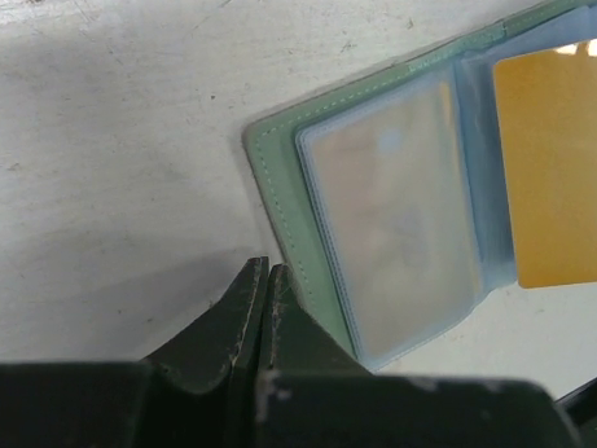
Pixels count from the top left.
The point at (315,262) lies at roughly 171mm from the camera.
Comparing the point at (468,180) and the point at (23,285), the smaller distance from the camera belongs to the point at (23,285).
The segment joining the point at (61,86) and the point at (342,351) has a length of 92mm.
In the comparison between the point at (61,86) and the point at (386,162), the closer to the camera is the point at (61,86).
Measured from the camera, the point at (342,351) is 84mm away.
